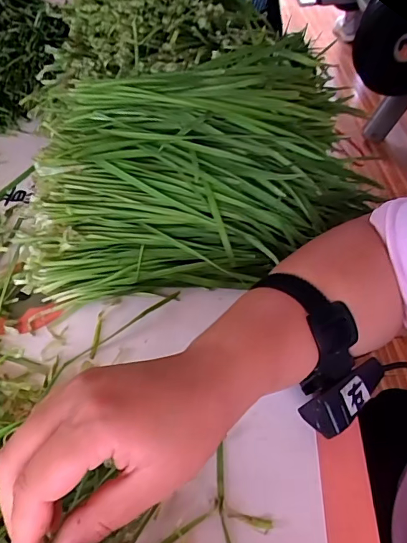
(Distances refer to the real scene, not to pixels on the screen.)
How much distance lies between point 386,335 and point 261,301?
11.6cm

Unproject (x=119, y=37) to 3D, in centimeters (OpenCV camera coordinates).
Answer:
(-9.5, -26.3, 50.4)

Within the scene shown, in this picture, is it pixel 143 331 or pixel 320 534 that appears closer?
pixel 320 534

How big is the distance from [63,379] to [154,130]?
9.66 inches

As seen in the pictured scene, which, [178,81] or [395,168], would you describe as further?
[395,168]

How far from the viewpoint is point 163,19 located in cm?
48.1

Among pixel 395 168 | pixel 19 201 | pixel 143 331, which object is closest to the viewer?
pixel 143 331

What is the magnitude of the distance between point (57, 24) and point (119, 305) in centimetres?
42.5

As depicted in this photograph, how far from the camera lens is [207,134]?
435mm

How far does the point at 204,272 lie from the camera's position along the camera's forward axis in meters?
0.426

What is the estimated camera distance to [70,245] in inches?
16.35

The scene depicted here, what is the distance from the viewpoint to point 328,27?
241.2cm

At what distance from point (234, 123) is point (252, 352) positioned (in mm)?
252

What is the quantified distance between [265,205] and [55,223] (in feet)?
0.648

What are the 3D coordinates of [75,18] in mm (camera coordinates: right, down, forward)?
(-152, -301, 533)

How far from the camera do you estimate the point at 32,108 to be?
60.2cm

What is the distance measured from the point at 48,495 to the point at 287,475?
0.585 ft

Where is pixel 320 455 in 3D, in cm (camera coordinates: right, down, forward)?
(8.4, 13.2, 31.9)

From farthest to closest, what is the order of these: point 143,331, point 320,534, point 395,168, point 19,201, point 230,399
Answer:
point 395,168 → point 19,201 → point 143,331 → point 320,534 → point 230,399

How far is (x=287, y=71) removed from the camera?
1.544 feet

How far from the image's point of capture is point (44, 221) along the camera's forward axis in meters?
0.409

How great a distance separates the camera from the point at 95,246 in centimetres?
42.4

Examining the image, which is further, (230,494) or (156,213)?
(156,213)
